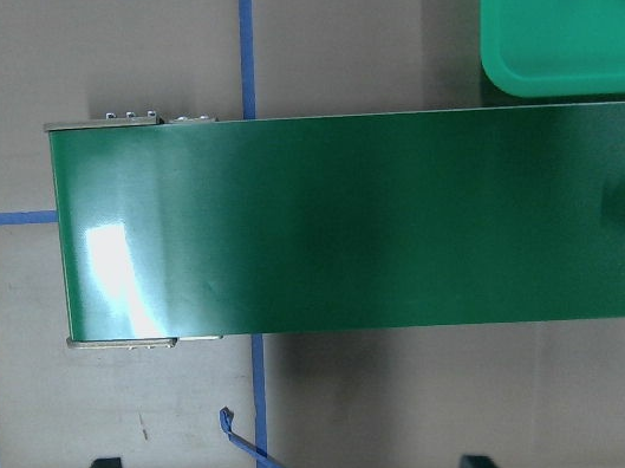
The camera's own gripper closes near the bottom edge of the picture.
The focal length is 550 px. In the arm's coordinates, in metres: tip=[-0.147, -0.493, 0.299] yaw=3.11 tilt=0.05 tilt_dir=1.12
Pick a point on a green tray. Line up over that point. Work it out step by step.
Green tray: at (553, 33)
Where the gripper would land: (274, 298)
Gap right in the picture: about 0.220 m
Gap up in the picture: about 0.196 m
Picture right, in the arm's axes = (cos(yaw), sin(yaw)) = (cos(3.11), sin(3.11)) = (-1.000, 0.032)
Picture up, in the arm's axes = (-sin(yaw), cos(yaw)) = (-0.032, -1.000)
Move = gap right * picture right + gap up * picture up = 0.220 * (-1.000, 0.032) + 0.196 * (-0.032, -1.000) = (-0.226, -0.189) m
New position = tip + move = (-0.147, -0.493) + (-0.226, -0.189) = (-0.373, -0.682) m
Distance to move = sqrt((-0.226)^2 + (-0.189)^2) = 0.295 m
Lined up already (within 0.02 m)? 0.295 >= 0.02, so no
